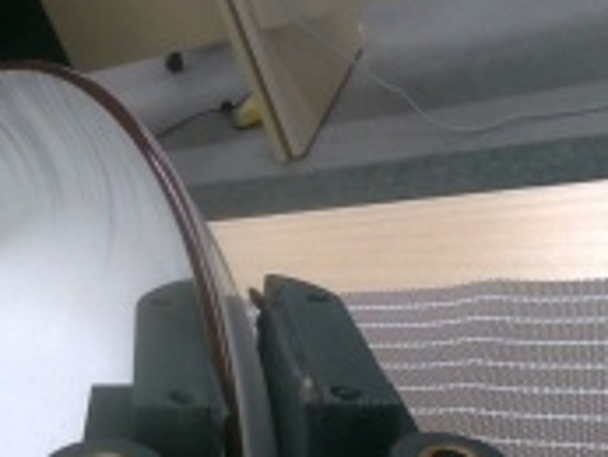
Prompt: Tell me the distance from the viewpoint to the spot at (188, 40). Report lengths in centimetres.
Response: Close to 176.9 centimetres.

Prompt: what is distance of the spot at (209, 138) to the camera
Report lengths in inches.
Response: 86.3 inches or so.

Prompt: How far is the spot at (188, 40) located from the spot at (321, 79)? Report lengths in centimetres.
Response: They're about 42.9 centimetres apart.

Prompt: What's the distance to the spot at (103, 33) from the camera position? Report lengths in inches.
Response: That's 70.5 inches.

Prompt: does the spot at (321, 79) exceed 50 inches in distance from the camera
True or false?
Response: True

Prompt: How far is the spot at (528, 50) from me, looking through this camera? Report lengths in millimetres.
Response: Its depth is about 1997 millimetres.

